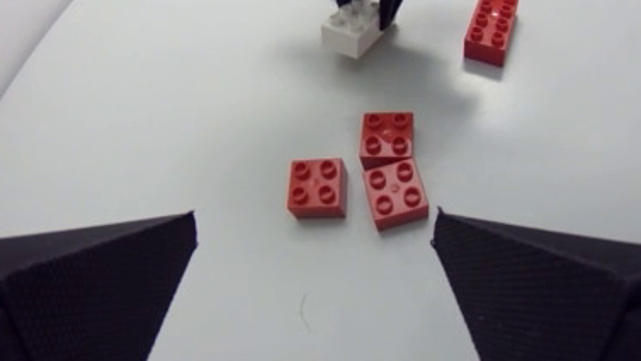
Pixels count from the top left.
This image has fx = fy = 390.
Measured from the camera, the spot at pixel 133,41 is 15.0 inches away.
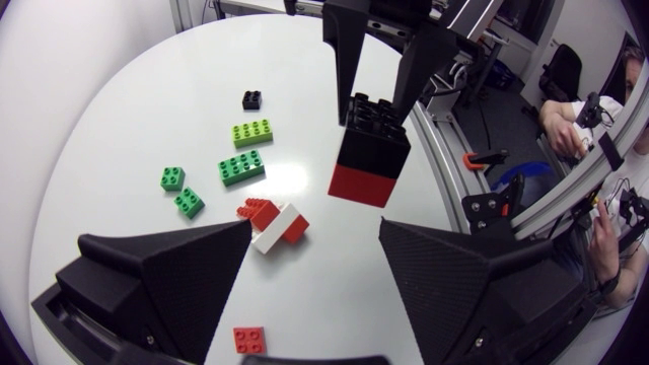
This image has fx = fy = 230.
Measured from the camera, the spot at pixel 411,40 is 5.6 inches away.
